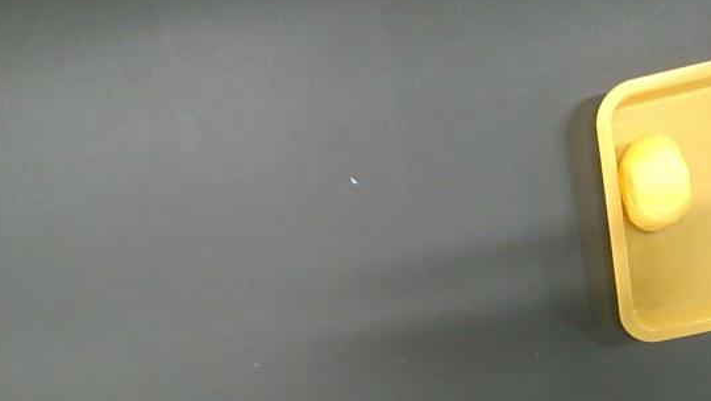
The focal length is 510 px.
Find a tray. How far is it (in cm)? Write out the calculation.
Pixel: (670, 271)
Endpoints: (662, 73), (662, 339)
Apparent span = 339 − 73 = 266 px
Physical span ≈ 26.2 cm
Distance from the camera = focal length × physical span / apparent span = 510 × 26.2 / 266 = 50.2 cm
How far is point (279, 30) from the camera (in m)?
0.501
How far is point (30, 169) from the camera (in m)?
0.531
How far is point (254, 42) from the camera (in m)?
0.503
